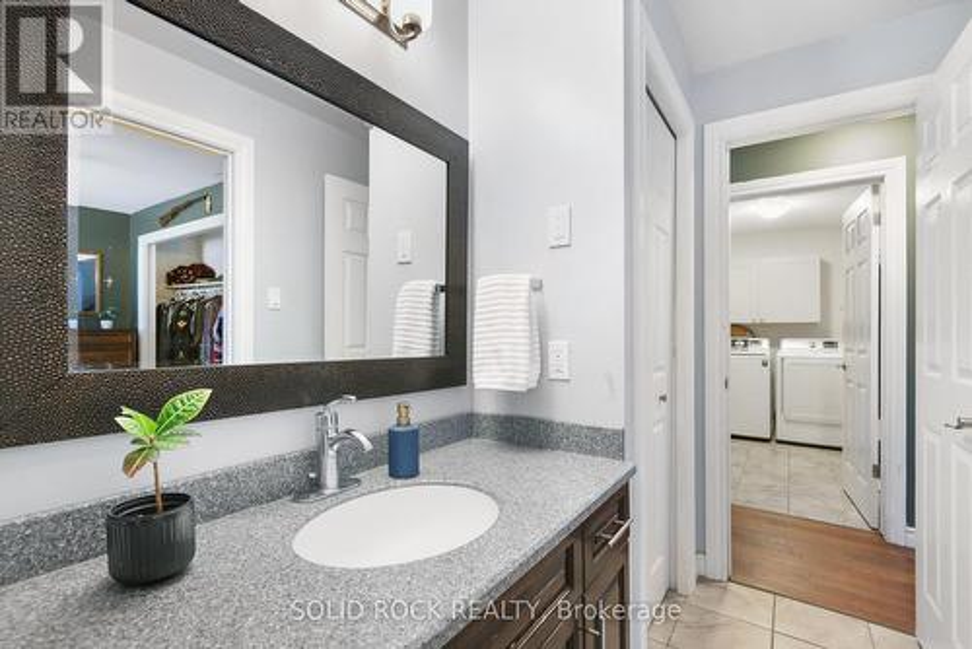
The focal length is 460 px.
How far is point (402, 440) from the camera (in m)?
1.11
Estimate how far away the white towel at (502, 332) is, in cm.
135.3
